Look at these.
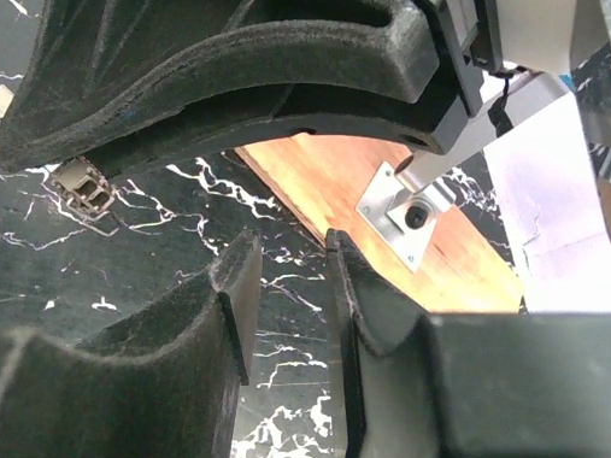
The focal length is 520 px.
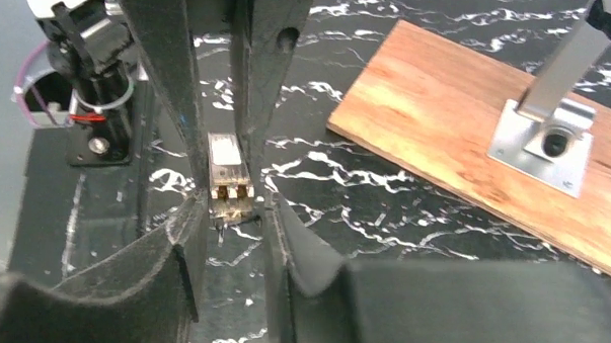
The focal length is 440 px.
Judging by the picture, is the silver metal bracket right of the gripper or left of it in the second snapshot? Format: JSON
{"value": "right"}

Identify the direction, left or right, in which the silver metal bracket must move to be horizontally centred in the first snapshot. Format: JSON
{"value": "right"}

